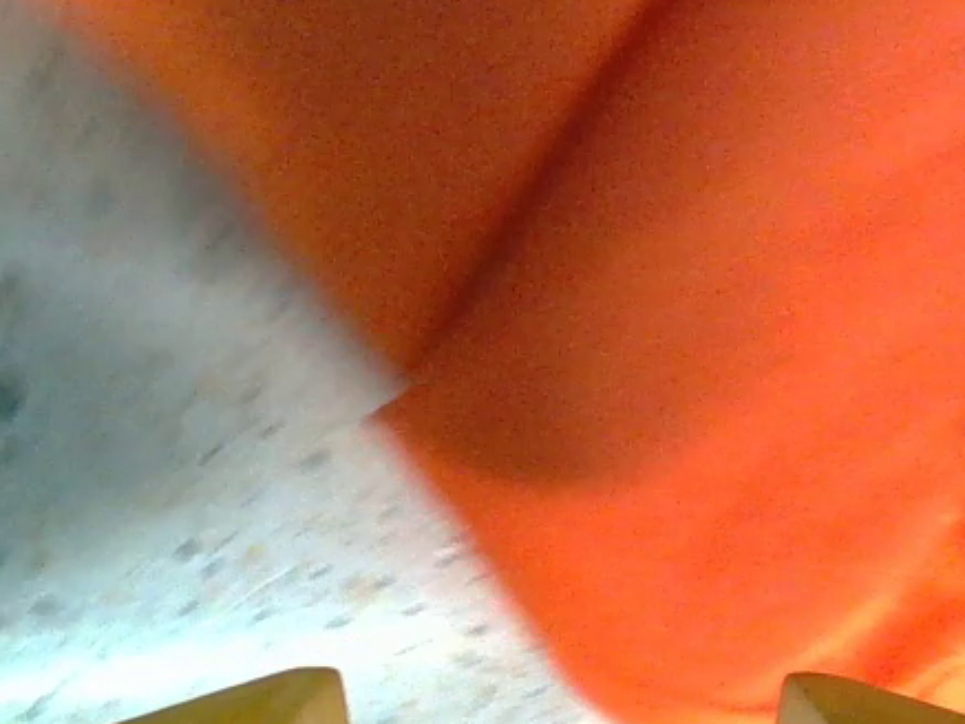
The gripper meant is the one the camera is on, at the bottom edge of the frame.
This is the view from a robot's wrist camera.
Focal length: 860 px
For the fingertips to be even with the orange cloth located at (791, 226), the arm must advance 0.069 m.
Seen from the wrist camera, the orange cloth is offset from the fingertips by 0.037 m right.
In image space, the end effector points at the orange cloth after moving up.
